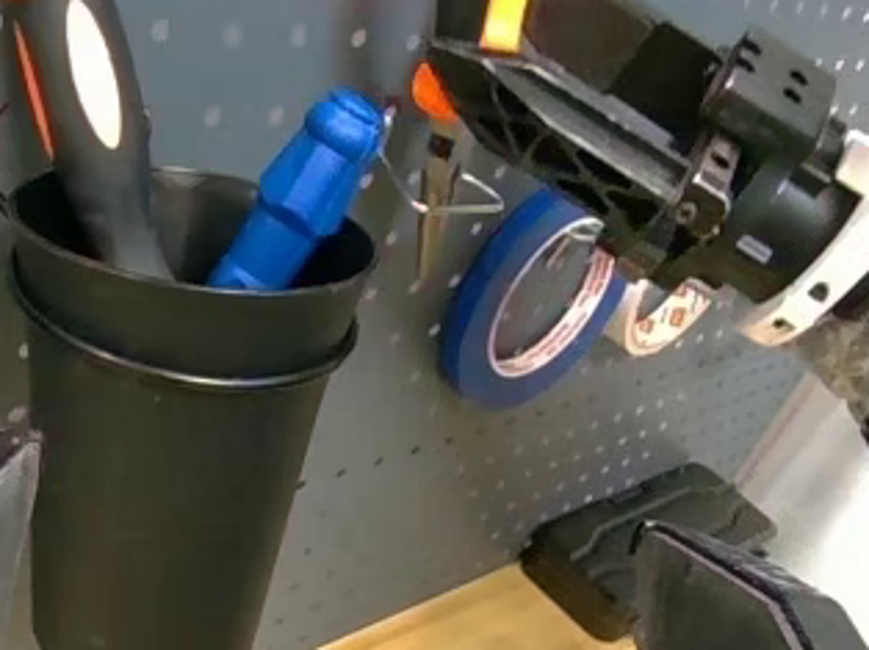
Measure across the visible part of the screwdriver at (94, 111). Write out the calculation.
Physical span ~ 2.5 cm
Edges: (37, 125), (142, 100)
Span in pixels = sqrt((142 - 37)**2 + (125 - 100)**2) = 108 px
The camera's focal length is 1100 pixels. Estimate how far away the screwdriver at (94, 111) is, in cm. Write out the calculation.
Distance = focal length * physical span / span in pixels = 1100 * 2.5 / 108 = 25.5 cm
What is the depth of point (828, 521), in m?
1.018
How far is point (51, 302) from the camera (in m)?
0.228
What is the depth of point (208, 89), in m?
0.310
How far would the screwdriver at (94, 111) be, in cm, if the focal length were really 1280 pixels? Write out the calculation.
Distance = focal length * physical span / span in pixels = 1280 * 2.5 / 108 = 29.6 cm
